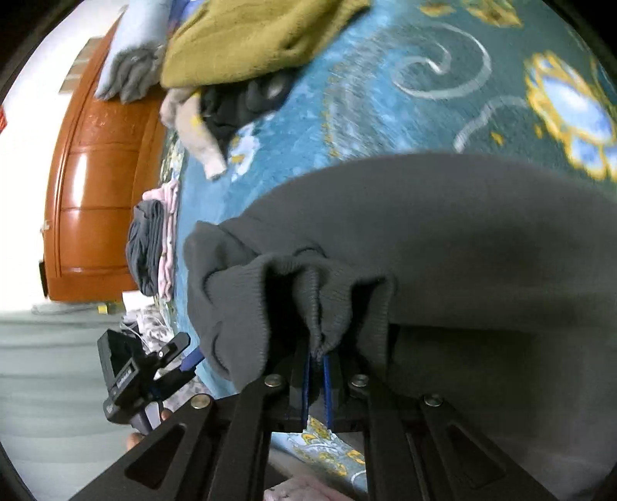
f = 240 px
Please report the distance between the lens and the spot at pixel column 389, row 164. Approximately 11.4 cm.
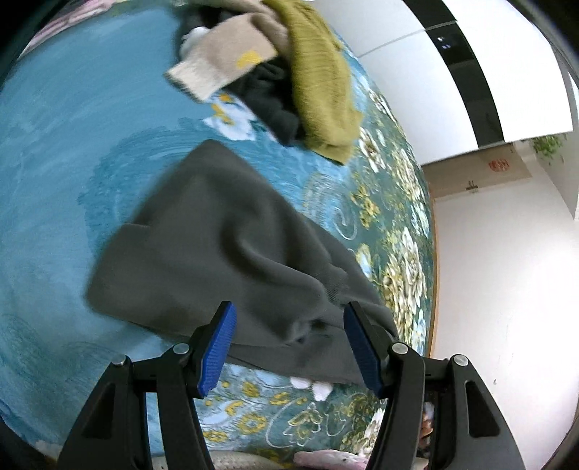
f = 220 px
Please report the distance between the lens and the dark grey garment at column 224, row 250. Approximately 17.7 cm.
